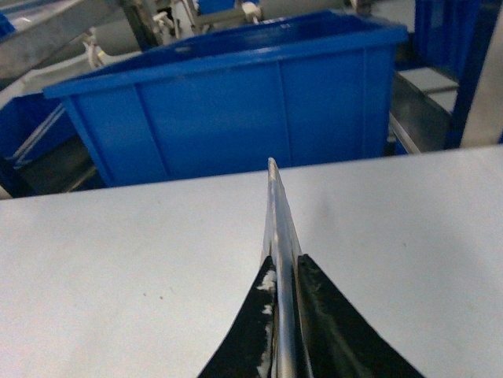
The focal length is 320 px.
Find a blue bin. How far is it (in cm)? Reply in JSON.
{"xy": [294, 90], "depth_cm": 39.1}
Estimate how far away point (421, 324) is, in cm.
22.1
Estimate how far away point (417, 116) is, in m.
0.504
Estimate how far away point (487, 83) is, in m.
0.297
